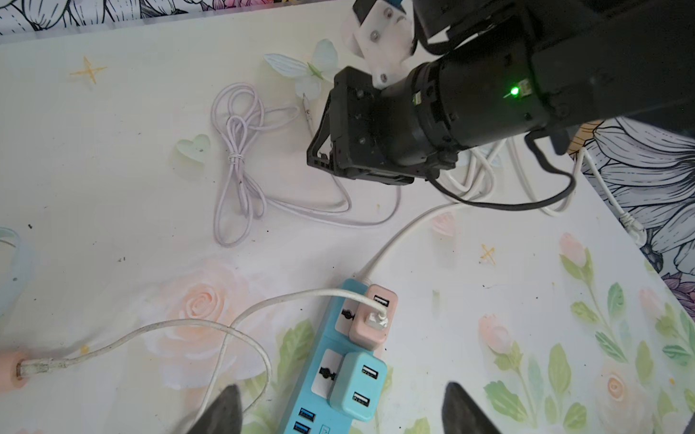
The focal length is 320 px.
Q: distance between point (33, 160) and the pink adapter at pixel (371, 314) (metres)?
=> roughly 0.333 m
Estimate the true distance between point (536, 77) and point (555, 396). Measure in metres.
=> roughly 0.351 m
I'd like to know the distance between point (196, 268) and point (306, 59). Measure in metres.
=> roughly 0.297 m
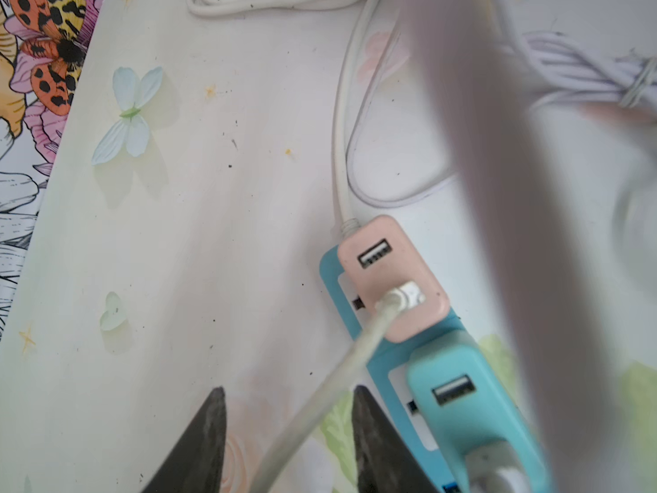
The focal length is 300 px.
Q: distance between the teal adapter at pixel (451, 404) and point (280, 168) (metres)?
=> roughly 0.175 m
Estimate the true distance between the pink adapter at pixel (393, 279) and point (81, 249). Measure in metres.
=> roughly 0.323 m
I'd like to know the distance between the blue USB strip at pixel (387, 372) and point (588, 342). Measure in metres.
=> roughly 0.094 m
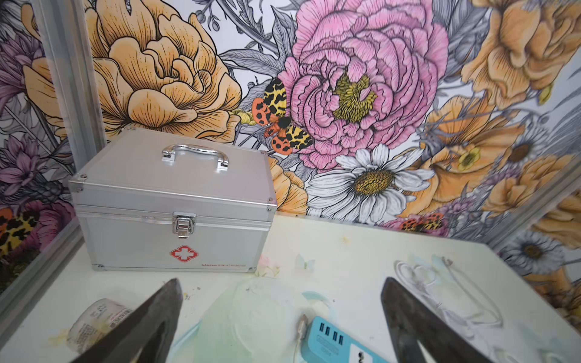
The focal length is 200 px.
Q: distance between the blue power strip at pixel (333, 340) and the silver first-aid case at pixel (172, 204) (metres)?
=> roughly 0.298 m
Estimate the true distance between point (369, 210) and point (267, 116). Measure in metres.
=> roughly 0.402 m
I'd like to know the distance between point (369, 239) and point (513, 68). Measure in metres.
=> roughly 0.464 m
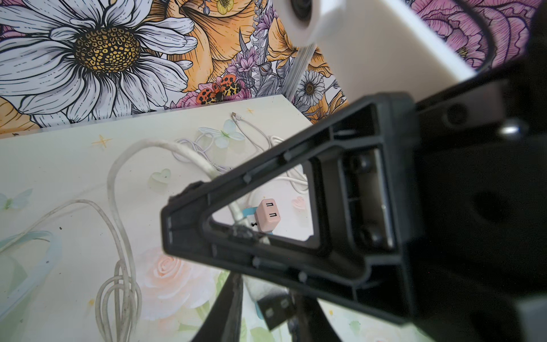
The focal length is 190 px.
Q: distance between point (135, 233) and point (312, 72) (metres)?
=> roughly 0.696 m
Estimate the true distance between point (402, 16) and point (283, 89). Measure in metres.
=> roughly 0.758 m
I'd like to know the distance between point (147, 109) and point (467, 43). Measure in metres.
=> roughly 0.752 m
